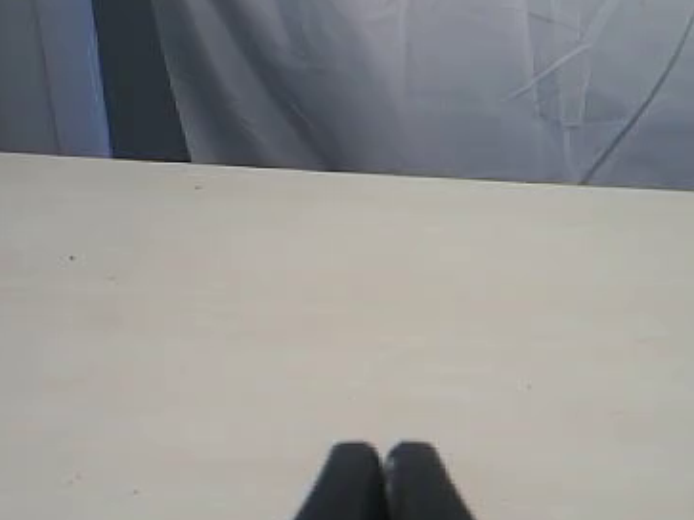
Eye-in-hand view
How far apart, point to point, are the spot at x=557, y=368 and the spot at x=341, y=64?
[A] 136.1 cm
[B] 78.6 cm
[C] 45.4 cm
[C] 45.4 cm
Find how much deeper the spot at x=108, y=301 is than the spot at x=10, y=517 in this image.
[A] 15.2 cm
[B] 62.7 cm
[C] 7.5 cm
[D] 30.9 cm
[A] 15.2 cm
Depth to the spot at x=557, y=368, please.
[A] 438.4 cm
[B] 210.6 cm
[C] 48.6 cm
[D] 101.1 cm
[C] 48.6 cm
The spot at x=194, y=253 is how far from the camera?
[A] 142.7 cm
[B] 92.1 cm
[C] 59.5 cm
[C] 59.5 cm
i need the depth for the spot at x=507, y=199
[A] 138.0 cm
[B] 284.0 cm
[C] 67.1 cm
[C] 67.1 cm
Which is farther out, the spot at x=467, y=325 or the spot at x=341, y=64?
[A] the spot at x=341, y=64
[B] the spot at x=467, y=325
[A] the spot at x=341, y=64
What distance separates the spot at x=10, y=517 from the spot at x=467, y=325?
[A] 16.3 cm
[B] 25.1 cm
[B] 25.1 cm
